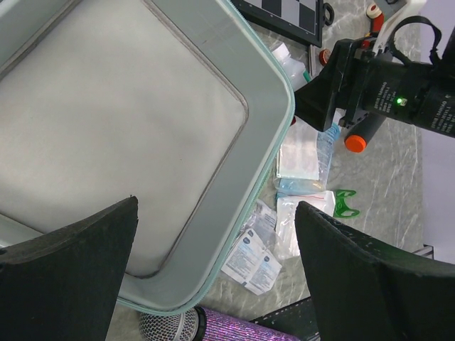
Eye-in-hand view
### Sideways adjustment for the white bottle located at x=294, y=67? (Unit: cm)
Should be 9.1 cm to the right.

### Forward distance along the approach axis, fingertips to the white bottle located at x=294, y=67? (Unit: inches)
10.0 in along the approach axis.

